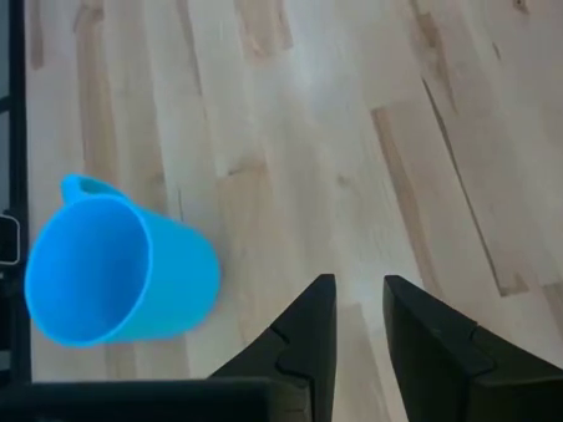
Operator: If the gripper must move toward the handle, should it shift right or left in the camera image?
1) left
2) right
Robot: 1) left
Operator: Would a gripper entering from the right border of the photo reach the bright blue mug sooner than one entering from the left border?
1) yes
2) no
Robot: 2) no
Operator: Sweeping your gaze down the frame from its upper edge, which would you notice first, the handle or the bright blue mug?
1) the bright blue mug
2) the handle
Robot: 2) the handle
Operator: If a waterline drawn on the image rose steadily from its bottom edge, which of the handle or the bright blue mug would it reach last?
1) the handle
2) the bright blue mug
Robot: 1) the handle
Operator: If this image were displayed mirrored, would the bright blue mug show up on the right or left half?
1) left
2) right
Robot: 2) right
